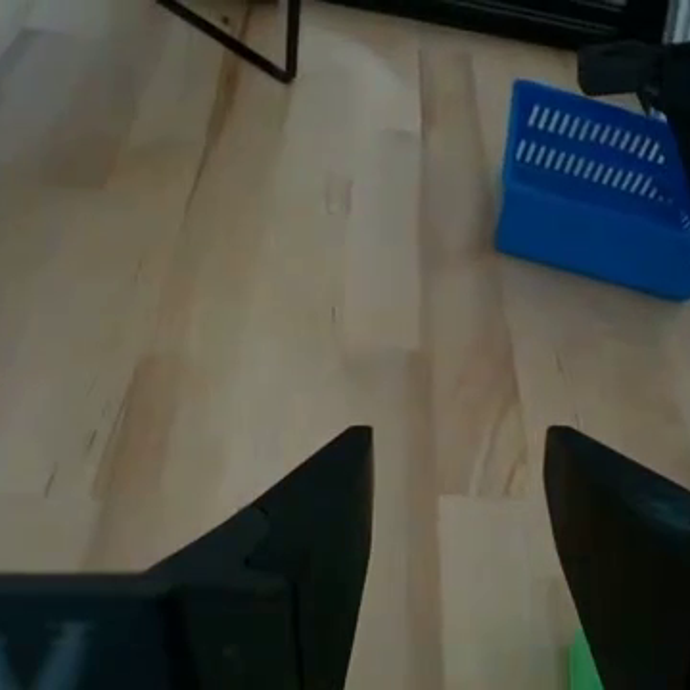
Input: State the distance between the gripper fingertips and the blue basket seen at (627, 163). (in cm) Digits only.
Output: 37.1
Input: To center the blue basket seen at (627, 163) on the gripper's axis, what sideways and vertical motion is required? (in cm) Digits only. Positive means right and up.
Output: (13.7, 3.1)
